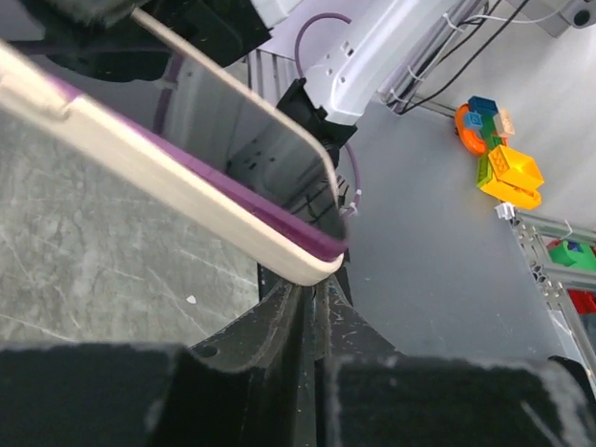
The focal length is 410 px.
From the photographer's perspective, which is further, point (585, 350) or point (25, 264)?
point (585, 350)

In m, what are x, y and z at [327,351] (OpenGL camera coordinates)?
(0.006, -0.024, -0.077)

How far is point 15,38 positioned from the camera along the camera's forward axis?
10.5 cm

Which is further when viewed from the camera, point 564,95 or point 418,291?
point 564,95

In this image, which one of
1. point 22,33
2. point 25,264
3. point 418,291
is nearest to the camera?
point 22,33

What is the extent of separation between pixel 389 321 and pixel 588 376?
37.7 cm

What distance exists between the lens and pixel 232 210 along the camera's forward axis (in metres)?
0.10

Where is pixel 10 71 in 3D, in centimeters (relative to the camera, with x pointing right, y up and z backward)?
(-5.1, 2.7, -7.7)

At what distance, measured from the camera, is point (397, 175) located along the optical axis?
2.261ft

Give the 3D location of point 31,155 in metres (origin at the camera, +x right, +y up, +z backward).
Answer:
(-0.279, 0.071, -0.450)

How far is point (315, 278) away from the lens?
120 millimetres

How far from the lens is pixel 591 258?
81.7cm

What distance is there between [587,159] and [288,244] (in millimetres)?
1643

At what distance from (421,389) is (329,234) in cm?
8.8

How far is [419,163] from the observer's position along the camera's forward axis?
737 mm

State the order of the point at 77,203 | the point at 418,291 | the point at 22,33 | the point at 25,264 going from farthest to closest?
the point at 418,291 → the point at 77,203 → the point at 25,264 → the point at 22,33

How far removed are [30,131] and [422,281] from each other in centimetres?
51.3

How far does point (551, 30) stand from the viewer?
67.9cm

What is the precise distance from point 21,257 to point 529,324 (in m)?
0.67

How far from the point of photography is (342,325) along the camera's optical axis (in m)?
0.09

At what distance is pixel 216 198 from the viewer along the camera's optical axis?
9.5 centimetres

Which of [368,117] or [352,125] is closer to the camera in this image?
[352,125]

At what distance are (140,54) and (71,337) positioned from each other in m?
0.32
